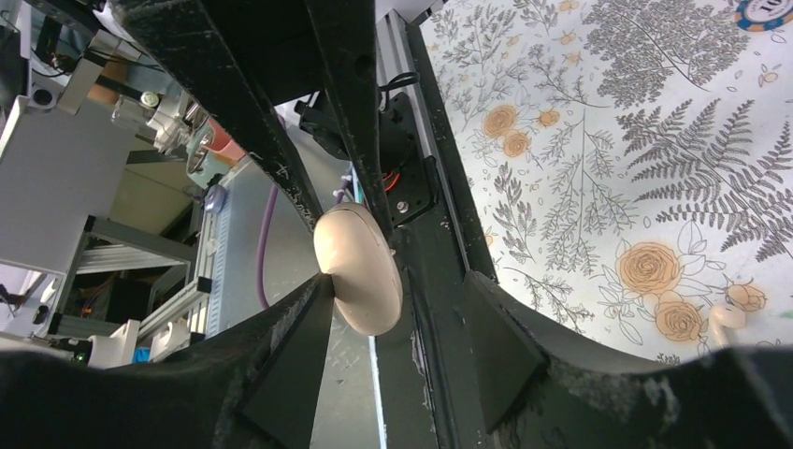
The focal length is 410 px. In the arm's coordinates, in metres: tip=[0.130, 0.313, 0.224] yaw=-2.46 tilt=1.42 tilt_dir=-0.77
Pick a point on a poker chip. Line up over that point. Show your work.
Poker chip: at (767, 19)
Going straight down, the gripper lands at: (398, 278)
Offset right in the image ≈ 0.179 m
Offset up in the image ≈ 0.224 m
Image right, in the arm's axes = (cos(yaw), sin(yaw)) = (cos(-2.46), sin(-2.46)) = (-0.777, -0.630)
Image up, in the arm's axes = (-sin(yaw), cos(yaw)) = (0.630, -0.777)
Move = offset right × image right + offset up × image up = 0.179 × (-0.777, -0.630) + 0.224 × (0.630, -0.777) = (0.002, -0.287) m
New position = tip + move = (0.130, 0.313) + (0.002, -0.287) = (0.132, 0.026) m
Length of the move = √(0.002² + (-0.287)²) = 0.287 m
Lined up before moving (within 0.02 m)? 0.287 ≥ 0.02, so no
